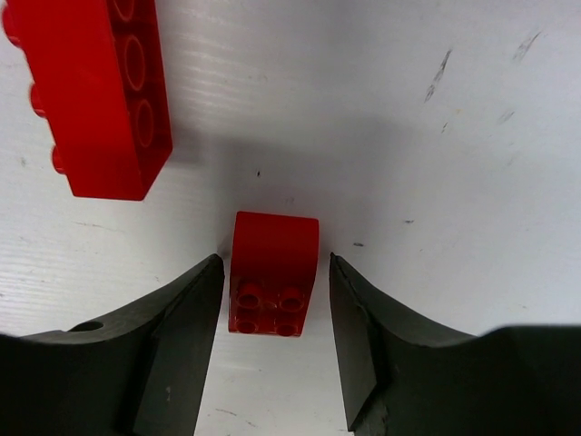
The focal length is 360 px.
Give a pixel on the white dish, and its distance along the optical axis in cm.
not visible
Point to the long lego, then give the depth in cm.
<92, 91>, 7.9 centimeters
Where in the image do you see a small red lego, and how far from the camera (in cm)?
<273, 263>, 12.9 centimeters
